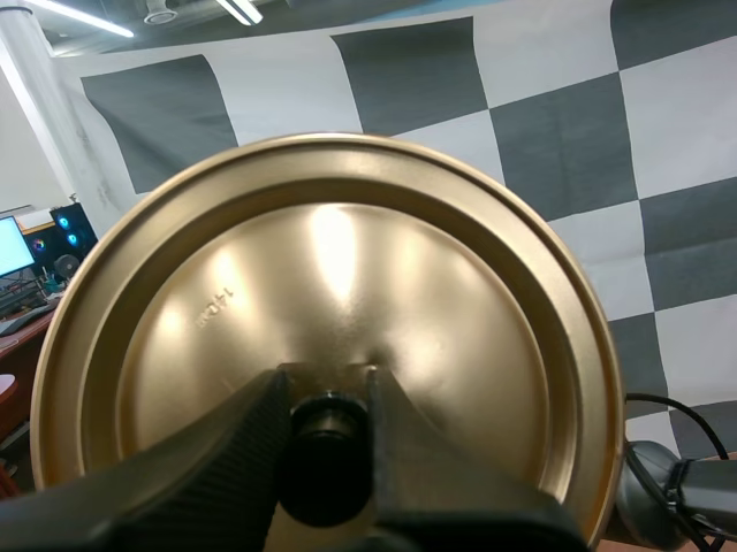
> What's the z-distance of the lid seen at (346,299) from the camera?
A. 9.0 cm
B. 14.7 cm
B
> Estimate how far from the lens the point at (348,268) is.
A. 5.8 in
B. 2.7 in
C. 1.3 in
A
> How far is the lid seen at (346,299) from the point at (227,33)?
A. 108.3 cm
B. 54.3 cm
B
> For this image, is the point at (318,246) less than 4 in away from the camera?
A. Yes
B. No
B
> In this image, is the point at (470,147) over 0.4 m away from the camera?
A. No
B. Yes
B
